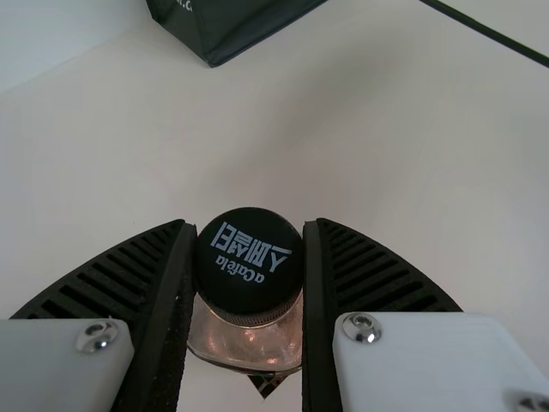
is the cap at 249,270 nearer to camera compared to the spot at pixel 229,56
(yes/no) yes
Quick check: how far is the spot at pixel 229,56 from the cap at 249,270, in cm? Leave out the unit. 34.9
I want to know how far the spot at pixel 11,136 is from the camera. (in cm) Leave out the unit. 35.7
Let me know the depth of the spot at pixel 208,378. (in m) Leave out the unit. 0.246
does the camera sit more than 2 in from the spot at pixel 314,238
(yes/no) yes
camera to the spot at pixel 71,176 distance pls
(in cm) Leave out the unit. 33.1
